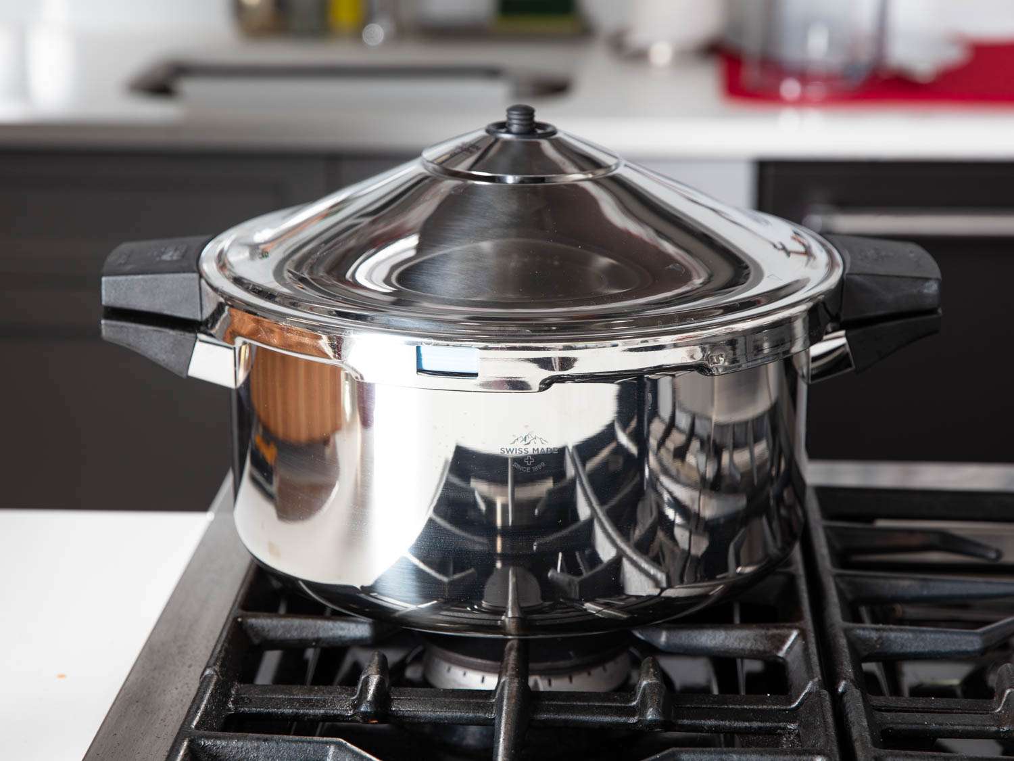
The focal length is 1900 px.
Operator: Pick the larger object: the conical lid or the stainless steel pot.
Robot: Looking at the conical lid and the stainless steel pot, the one that is larger in reality is the stainless steel pot.
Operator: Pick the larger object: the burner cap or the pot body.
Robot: Looking at the burner cap and the pot body, the one that is larger in reality is the pot body.
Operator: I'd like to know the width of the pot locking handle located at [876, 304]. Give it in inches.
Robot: The physical width of the pot locking handle located at [876, 304] comes out to 2.6 inches.
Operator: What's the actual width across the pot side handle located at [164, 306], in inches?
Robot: The pot side handle located at [164, 306] is roughly 2.0 inches across.
